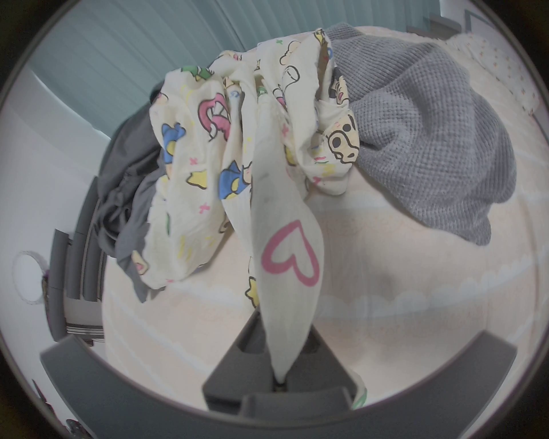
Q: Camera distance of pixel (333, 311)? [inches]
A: 3.2 in.
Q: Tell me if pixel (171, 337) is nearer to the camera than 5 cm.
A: No.
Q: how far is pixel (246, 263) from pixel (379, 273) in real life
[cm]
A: 9.7 cm.
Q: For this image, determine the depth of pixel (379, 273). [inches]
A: 3.1 in.
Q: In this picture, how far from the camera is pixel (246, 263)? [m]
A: 0.116 m.
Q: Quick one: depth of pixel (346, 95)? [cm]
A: 8.7 cm.
